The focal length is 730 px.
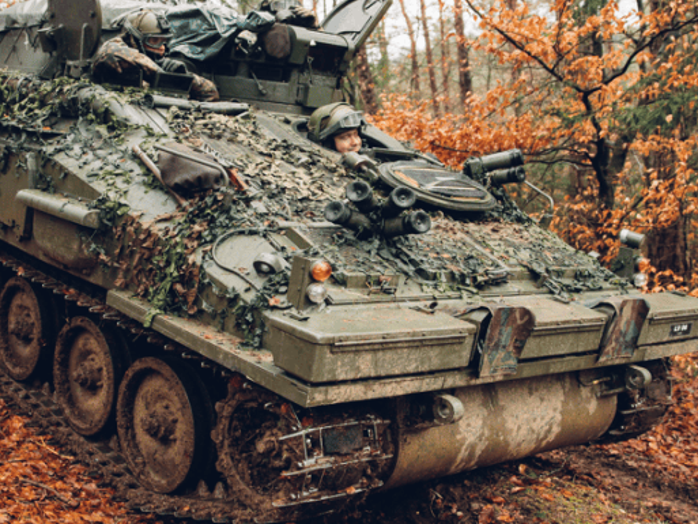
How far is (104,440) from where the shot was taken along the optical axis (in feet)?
18.3

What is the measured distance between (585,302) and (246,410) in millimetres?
2260

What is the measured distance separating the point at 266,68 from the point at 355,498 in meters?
4.41

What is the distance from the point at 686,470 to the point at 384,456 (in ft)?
13.3

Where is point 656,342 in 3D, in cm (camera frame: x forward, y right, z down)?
(487, 197, 52)

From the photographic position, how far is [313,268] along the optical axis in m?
3.68

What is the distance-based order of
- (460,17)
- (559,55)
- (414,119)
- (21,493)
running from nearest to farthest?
(21,493) → (559,55) → (414,119) → (460,17)

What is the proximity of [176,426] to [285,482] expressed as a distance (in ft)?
4.10

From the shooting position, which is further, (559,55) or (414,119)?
(414,119)

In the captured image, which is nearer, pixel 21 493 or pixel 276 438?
pixel 276 438

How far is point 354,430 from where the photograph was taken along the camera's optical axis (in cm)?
379

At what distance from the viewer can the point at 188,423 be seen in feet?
15.1

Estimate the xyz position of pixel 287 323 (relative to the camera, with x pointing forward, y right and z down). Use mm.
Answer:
(3427, -292, 290)

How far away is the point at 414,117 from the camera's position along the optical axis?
31.4ft

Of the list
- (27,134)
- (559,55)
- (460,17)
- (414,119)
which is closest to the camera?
(27,134)

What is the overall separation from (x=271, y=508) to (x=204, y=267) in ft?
4.62

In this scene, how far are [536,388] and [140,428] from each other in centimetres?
273

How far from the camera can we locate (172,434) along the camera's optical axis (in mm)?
4762

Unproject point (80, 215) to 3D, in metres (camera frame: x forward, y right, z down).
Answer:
(4.82, -1.83, -0.32)

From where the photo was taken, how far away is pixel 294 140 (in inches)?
240

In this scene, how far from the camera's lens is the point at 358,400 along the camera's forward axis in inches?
145

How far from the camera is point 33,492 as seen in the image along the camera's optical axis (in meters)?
4.72

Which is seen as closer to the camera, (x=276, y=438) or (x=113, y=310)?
(x=276, y=438)
